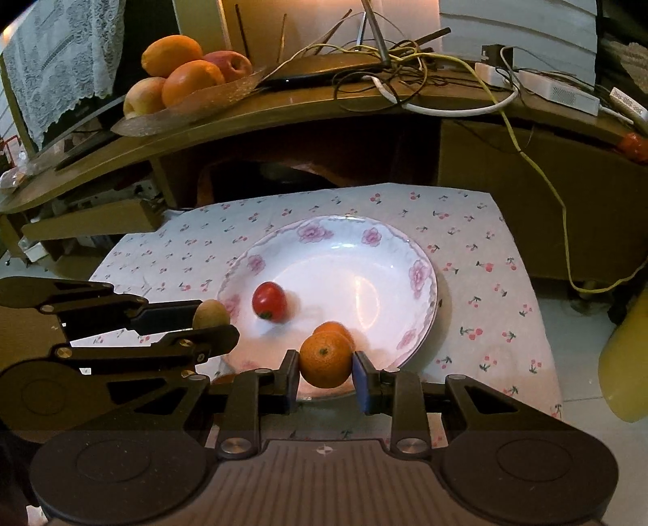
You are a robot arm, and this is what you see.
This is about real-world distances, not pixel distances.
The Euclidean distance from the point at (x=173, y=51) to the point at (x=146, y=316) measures 37.9 cm.
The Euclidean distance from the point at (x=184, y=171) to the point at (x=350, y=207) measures 28.1 cm.
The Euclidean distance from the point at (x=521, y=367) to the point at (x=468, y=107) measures 26.8 cm.
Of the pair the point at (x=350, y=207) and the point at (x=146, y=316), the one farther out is the point at (x=350, y=207).
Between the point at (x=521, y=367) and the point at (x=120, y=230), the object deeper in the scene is the point at (x=120, y=230).
